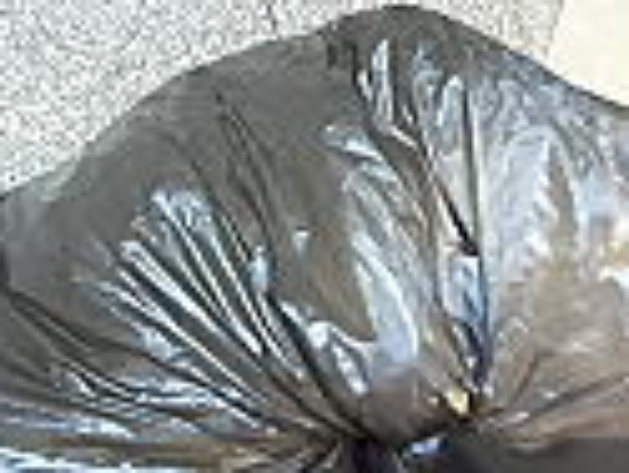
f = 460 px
The z-distance from the camera to the surface at (x=239, y=389) is 113 millimeters.
The z-distance from the camera to the surface at (x=314, y=188) is 126 millimeters.
The z-distance from the camera to the surface at (x=626, y=32) is 1304 millimeters.
The z-distance from the camera to the surface at (x=163, y=254) is 125 millimeters.
